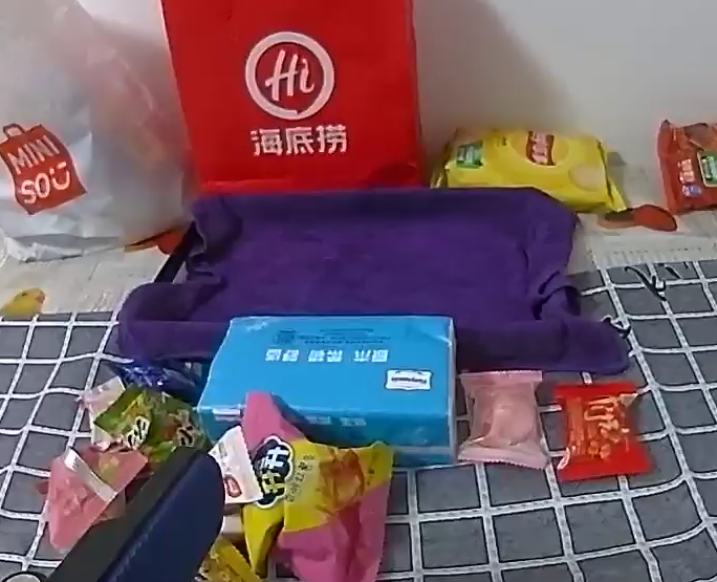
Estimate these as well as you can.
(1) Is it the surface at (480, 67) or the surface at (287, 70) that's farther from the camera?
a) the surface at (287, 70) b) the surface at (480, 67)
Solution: b
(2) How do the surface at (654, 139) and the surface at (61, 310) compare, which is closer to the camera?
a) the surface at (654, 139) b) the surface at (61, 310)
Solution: b
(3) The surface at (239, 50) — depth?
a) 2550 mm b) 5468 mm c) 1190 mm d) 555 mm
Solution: d
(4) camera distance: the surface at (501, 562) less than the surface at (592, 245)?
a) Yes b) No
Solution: a
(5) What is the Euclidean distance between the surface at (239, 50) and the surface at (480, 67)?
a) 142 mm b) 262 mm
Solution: b
